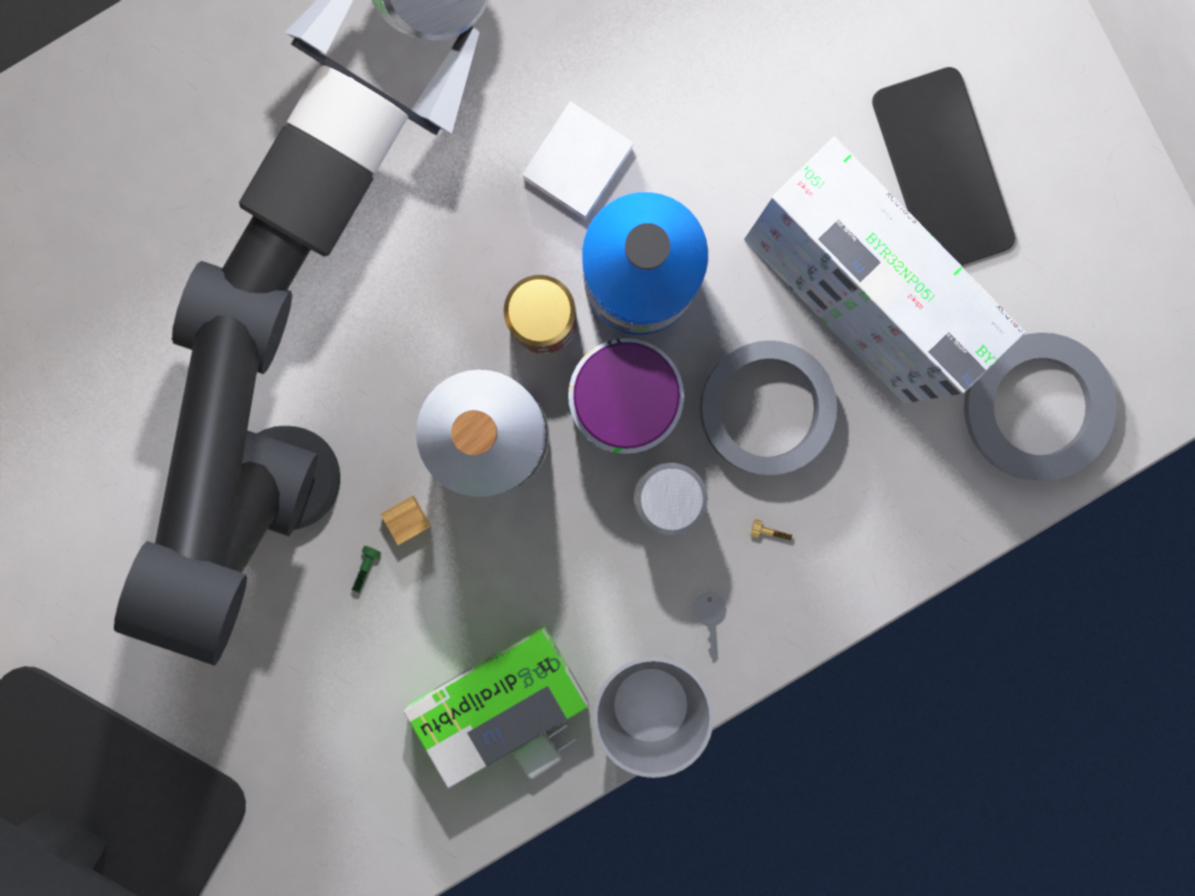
The z-distance from the camera to the can seen at (541, 314) is 5.9 ft.
The distance from the camera to the bottle seen at (643, 262) is 5.3 ft.
The camera depth at point (906, 806) is 9.3 ft.
The bolt seen at (768, 531) is at a depth of 6.3 ft.
